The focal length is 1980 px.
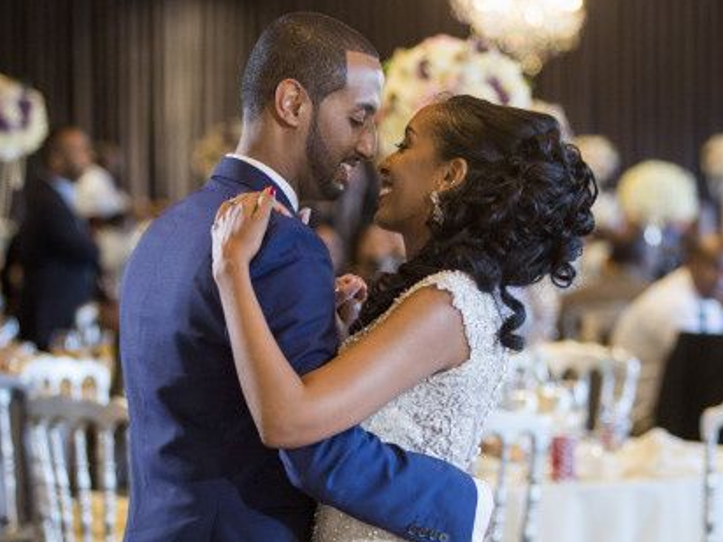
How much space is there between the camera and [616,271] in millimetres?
10175

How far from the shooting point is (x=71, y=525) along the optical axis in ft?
15.2

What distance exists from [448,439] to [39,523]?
2462 millimetres

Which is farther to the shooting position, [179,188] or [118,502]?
[179,188]

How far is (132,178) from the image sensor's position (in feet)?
59.8

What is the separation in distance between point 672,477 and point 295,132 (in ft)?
9.18

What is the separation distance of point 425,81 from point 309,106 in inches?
142

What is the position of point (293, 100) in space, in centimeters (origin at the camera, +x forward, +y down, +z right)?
(235, -20, -8)

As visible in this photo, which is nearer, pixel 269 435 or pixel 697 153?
pixel 269 435

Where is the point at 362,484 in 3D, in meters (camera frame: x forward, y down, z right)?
(2.27, 0.25, 0.00)

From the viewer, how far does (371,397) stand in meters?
2.25

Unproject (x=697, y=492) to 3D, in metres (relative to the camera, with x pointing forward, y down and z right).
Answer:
(4.92, 0.55, 0.84)

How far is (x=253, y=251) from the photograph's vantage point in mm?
2177

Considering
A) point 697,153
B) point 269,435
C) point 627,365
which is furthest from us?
point 697,153

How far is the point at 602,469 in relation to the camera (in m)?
4.98

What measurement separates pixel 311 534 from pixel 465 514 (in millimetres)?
192

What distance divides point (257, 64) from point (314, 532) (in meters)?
0.57

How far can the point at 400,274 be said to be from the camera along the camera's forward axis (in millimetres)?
2460

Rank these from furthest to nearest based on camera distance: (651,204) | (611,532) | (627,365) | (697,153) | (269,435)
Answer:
(697,153), (651,204), (627,365), (611,532), (269,435)

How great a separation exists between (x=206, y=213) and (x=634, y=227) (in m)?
9.36

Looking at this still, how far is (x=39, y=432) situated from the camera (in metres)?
4.62

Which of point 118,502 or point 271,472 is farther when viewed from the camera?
point 118,502

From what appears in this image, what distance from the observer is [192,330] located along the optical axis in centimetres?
230
